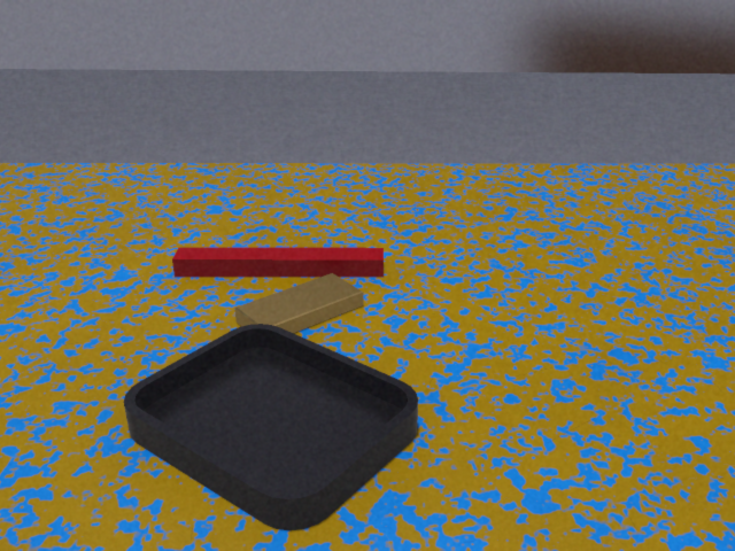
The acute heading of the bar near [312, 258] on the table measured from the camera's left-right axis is 1 degree.
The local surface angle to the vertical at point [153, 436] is 0 degrees.
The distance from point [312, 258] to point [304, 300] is 52 mm.
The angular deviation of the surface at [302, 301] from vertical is 90 degrees.
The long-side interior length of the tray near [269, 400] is 111 mm.
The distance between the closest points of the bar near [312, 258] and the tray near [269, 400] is 89 mm.
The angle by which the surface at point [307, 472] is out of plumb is 90 degrees.
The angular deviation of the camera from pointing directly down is 62 degrees.
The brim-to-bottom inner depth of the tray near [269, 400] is 12 mm.
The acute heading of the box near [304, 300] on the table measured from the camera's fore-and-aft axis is 52 degrees.
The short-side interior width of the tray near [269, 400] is 87 mm.
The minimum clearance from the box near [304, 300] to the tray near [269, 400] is 4 mm.
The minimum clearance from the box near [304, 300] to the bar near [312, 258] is 14 mm.
